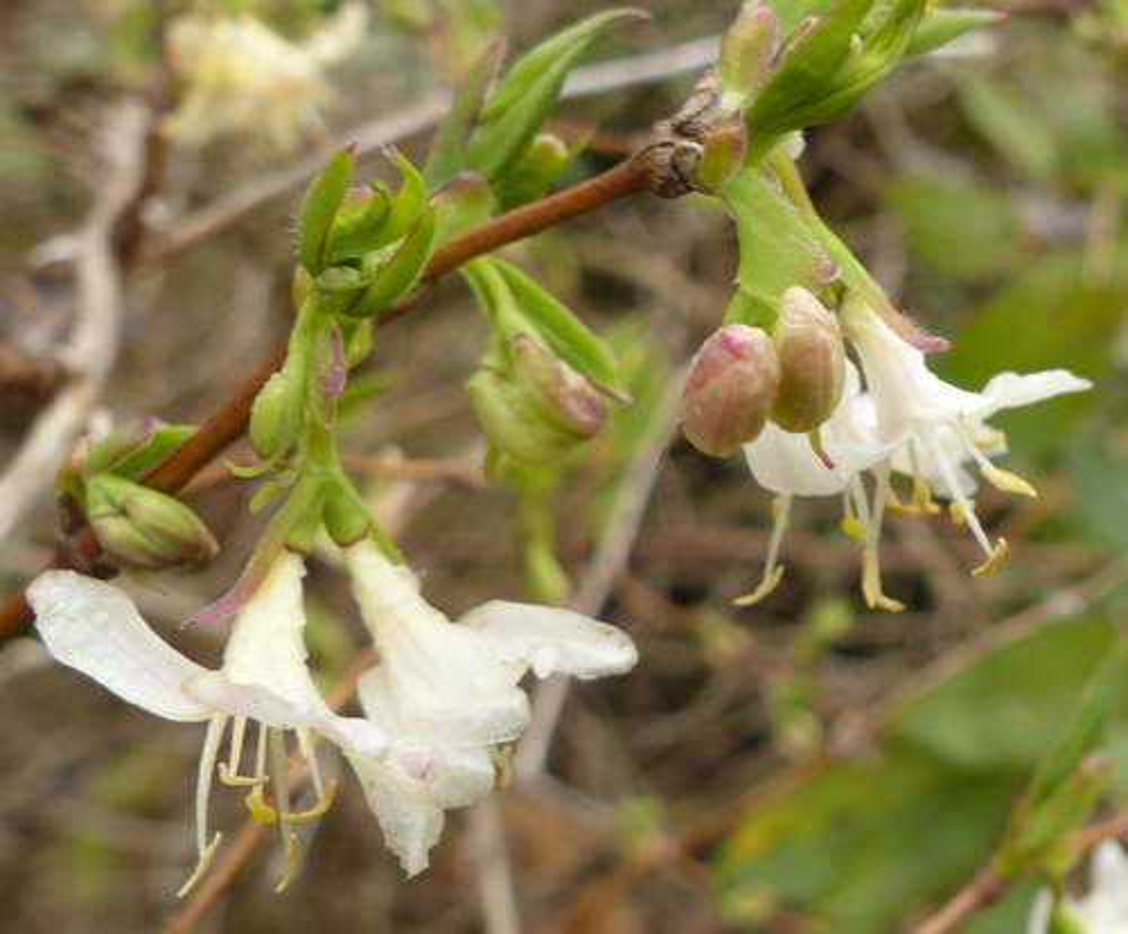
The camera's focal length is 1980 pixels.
Q1. Give me the depth of the cluster of flower buds at (765, 377).
A1. 7.7 centimeters.

Q2. distance the white flower at (204, 693) and the spot at pixel (515, 371)
A2. 2.0 centimeters.

Q3. Give me the range from the camera to the pair of white flowers at (402, 693).
A3. 8.7 centimeters.

